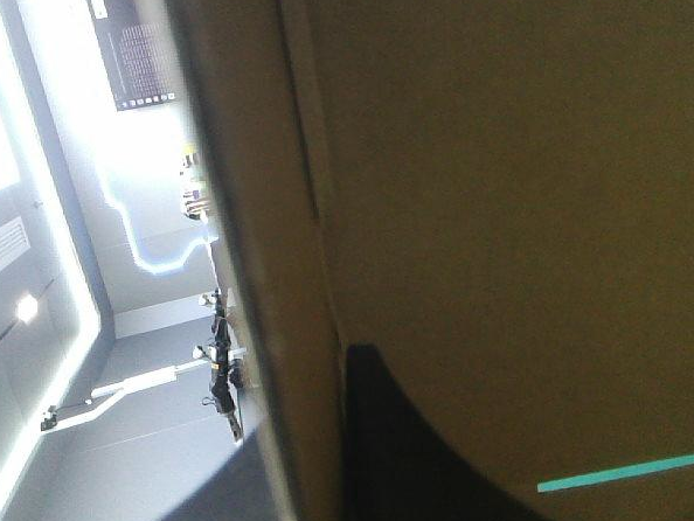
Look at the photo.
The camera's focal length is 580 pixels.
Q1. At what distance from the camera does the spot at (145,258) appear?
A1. Around 398.8 cm.

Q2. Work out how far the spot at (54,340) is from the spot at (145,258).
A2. 86.3 cm

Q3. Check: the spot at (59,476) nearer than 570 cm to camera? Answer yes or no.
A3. Yes

